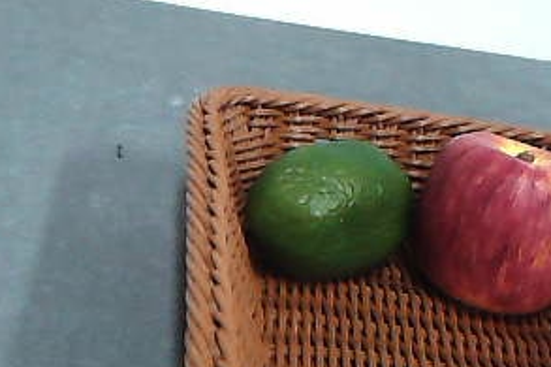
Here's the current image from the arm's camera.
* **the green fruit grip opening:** 7 centimetres
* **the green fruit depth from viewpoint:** 34 centimetres
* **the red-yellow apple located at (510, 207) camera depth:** 33 centimetres
